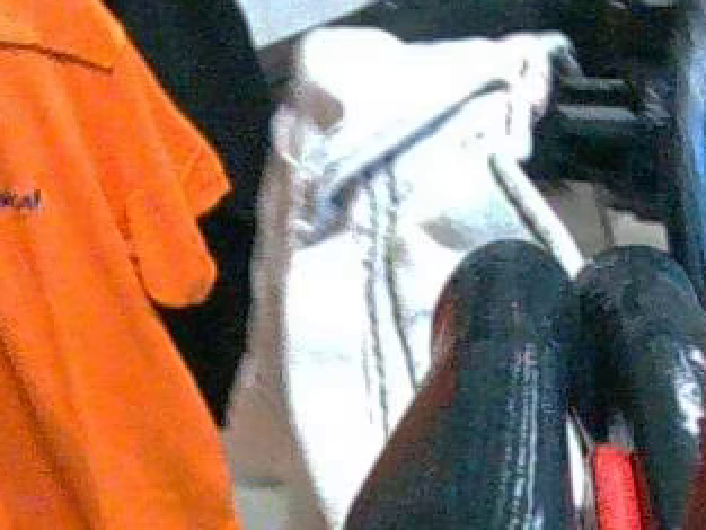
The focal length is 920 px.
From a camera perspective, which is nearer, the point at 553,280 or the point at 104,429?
the point at 553,280

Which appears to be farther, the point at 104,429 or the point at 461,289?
the point at 104,429

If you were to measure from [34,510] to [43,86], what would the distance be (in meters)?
0.354

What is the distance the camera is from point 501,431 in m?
0.067

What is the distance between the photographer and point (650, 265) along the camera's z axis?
0.279 feet

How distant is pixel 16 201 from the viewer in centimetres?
65.9

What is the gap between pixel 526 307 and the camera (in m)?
0.081

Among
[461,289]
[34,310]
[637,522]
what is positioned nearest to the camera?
[637,522]

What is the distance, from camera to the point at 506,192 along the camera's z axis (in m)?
0.143

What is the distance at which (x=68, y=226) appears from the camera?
679 millimetres

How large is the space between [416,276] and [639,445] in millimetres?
64

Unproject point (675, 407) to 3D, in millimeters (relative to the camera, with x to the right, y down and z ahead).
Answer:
(24, 11, 66)

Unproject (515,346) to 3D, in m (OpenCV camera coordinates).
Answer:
(0.014, 0.007, 0.076)

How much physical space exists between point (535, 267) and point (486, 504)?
3.2 centimetres

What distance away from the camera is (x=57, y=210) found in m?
0.672

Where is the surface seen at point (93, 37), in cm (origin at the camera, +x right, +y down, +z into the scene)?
(-17.5, -15.6, 64.6)

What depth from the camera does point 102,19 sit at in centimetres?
64.4

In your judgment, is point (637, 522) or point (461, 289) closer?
point (637, 522)

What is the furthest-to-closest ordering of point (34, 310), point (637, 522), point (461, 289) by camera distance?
point (34, 310), point (461, 289), point (637, 522)

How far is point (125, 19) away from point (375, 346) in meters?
0.644

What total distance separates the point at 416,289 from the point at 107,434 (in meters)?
0.669

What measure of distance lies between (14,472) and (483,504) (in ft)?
2.523

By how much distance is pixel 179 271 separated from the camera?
2.370 feet
